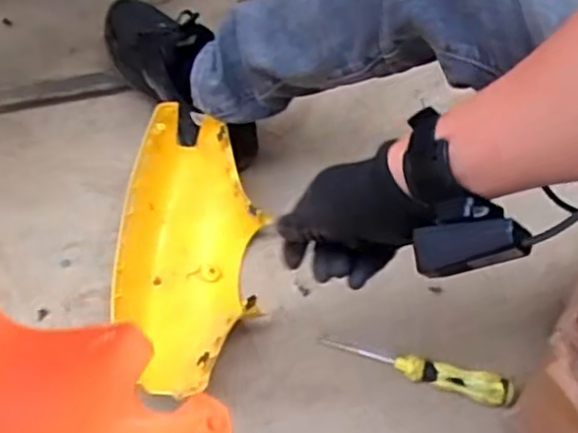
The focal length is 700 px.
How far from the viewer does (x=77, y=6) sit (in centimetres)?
102.3

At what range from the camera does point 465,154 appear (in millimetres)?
425

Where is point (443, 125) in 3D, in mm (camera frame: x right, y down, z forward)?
(97, -57, 437)

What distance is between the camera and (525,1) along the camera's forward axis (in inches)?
17.40

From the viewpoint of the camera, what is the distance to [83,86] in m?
0.913

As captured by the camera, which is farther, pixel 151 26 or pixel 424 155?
pixel 151 26

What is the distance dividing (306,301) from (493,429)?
0.238 metres

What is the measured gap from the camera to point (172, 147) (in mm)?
786

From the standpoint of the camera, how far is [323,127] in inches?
36.30

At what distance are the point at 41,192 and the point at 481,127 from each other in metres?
0.610

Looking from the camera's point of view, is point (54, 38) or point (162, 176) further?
point (54, 38)

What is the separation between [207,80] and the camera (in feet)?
2.461

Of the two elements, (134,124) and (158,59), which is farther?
(134,124)

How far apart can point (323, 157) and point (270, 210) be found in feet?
0.344

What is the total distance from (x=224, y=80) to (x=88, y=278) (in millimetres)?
277

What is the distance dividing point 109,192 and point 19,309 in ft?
0.566

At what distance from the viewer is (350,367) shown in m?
0.742

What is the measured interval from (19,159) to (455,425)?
23.80 inches

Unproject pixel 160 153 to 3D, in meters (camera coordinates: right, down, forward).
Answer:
(-0.142, -0.070, 0.773)

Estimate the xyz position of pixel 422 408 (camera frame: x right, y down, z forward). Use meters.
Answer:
(0.141, 0.202, 0.732)

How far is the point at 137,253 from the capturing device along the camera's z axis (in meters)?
0.806

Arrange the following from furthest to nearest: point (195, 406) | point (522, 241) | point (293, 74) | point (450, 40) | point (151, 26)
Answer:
point (151, 26)
point (293, 74)
point (450, 40)
point (522, 241)
point (195, 406)

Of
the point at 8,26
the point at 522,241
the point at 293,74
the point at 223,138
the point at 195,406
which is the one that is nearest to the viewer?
the point at 195,406
